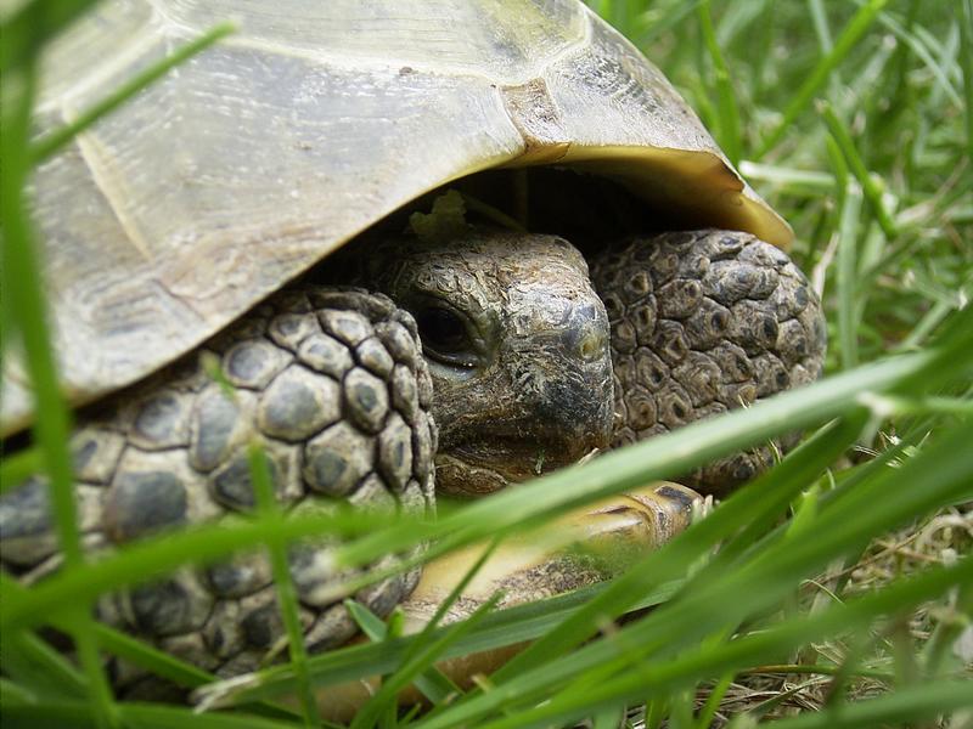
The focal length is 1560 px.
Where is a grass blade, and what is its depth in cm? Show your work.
Pixel: (124, 94)
Opposite edges: (29, 157), (229, 23)
Apparent span = √((229 - 29)² + (157 - 23)²) = 241 px
Real span ≈ 1.9 cm
Depth = focal length × real span / apparent span = 1560 × 1.9 / 241 = 12.3 cm
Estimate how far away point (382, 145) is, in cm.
16.9
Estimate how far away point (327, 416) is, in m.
0.160
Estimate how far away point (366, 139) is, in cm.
16.9
